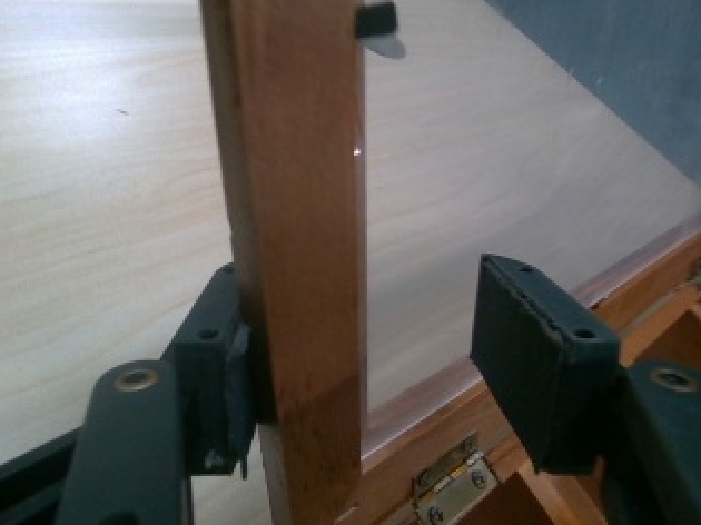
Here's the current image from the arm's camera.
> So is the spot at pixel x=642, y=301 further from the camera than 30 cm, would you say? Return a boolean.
False
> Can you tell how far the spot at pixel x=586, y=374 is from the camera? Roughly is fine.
About 7 cm
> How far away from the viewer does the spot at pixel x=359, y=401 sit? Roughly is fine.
About 9 cm
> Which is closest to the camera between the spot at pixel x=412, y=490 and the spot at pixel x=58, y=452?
The spot at pixel x=58, y=452
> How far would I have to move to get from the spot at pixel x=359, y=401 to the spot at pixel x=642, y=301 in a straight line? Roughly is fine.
About 15 cm
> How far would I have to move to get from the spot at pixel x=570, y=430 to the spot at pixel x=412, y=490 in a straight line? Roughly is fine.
About 4 cm
